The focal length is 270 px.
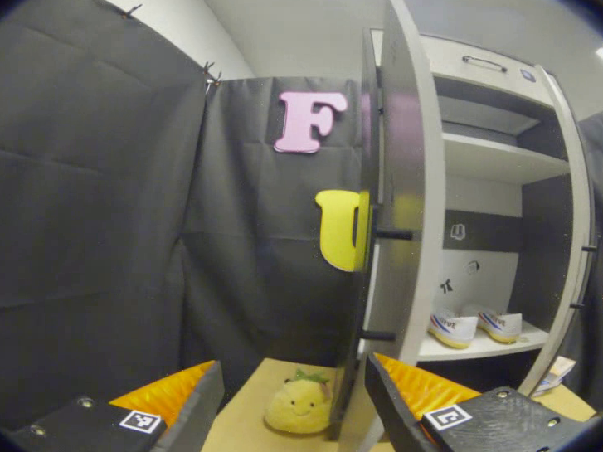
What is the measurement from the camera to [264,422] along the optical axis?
55.1 centimetres

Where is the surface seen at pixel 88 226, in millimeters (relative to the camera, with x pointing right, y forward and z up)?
(-613, 584, 2)

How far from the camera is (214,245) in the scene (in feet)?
3.432

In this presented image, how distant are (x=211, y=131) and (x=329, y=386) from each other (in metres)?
1.231

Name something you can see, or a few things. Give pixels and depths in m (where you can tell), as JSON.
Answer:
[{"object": "shoe cabinet", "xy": [482, 70]}, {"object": "yellow plush toy", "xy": [299, 406], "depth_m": 0.534}]

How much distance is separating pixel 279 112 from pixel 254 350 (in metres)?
1.185

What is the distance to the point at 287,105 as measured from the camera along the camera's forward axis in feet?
3.473

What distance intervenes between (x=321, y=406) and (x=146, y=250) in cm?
80.5

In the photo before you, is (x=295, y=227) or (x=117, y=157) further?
(x=295, y=227)

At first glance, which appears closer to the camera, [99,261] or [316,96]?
[99,261]

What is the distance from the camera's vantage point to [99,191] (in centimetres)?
62.4

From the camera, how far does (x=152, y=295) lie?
2.758 ft

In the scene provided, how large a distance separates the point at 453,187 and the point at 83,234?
1090 millimetres

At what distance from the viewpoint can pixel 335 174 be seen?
100.0 centimetres

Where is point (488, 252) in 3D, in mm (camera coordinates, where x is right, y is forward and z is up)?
(581, 666, -89)

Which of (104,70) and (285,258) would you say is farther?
(285,258)

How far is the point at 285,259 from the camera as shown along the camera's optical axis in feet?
3.304

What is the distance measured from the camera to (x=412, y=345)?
0.178m
